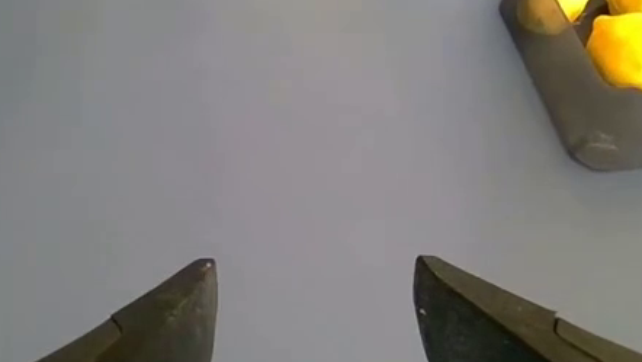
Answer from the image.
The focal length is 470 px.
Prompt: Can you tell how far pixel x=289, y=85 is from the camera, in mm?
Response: 368 millimetres

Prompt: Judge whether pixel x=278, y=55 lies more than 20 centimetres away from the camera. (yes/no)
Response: yes

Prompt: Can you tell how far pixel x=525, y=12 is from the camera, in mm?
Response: 398 millimetres

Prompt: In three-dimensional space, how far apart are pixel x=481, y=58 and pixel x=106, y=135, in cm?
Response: 30.1 centimetres

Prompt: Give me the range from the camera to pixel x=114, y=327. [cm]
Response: 6.6 centimetres

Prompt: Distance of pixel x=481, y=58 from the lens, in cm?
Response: 40.4 centimetres

